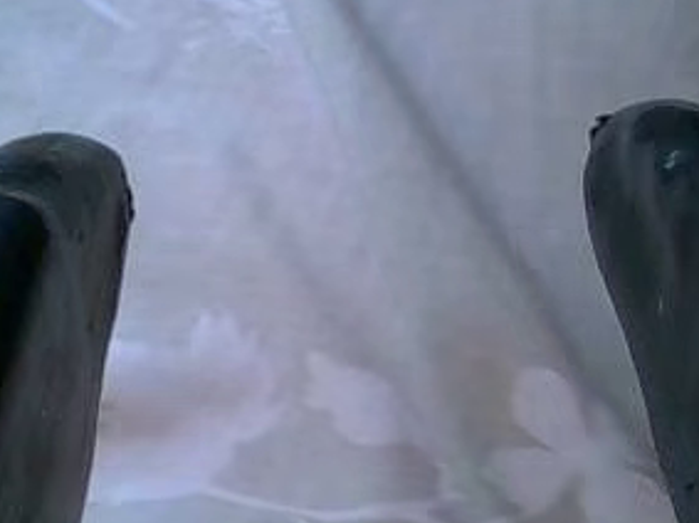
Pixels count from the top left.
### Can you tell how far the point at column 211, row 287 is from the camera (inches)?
9.7

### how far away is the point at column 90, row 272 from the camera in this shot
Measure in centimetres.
8.3

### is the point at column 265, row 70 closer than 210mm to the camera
No.

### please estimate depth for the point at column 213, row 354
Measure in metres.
0.234

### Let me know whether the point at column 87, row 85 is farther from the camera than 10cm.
Yes.

